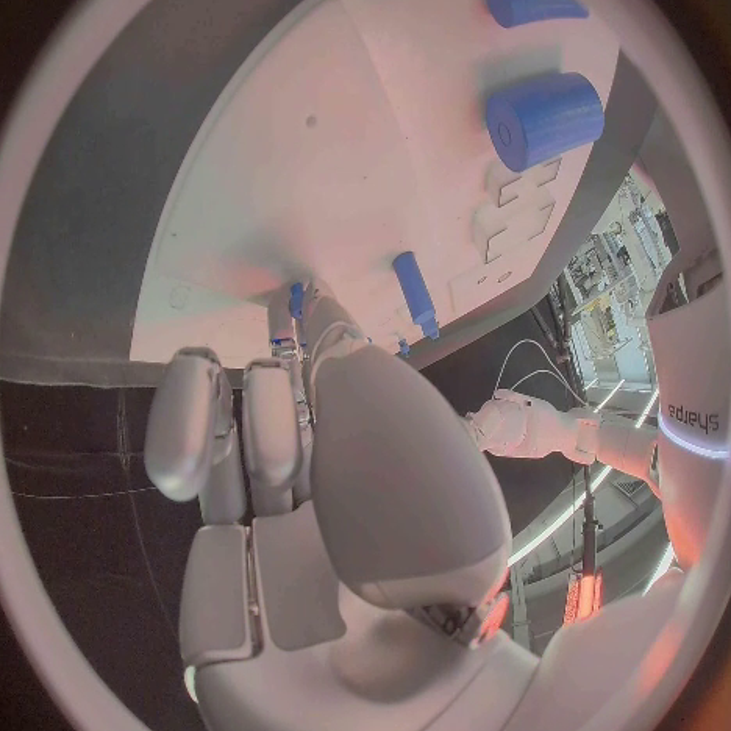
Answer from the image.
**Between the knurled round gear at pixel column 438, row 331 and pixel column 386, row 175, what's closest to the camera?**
No knurled round gear in view, so I can't say.

